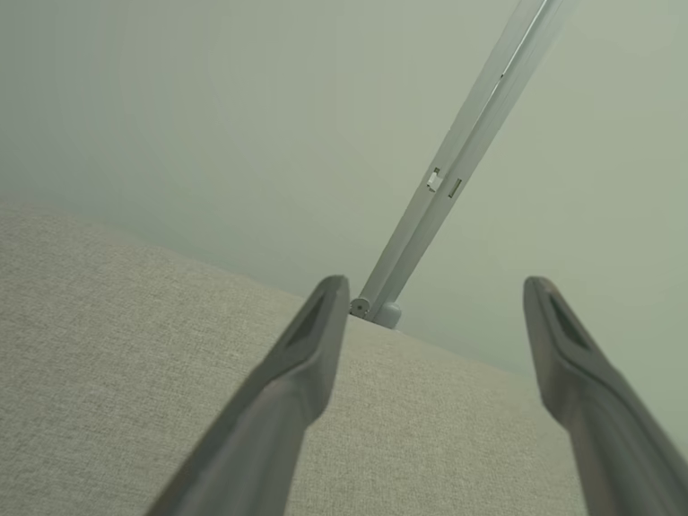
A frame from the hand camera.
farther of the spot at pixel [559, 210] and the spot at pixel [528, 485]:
The spot at pixel [559, 210]
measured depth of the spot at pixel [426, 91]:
63.9 cm
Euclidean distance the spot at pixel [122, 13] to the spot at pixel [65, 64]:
10.6 cm
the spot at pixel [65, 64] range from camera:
64.0 cm
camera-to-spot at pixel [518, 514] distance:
30.3 cm
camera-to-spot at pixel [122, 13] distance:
61.2 cm
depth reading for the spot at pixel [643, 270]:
76.5 cm
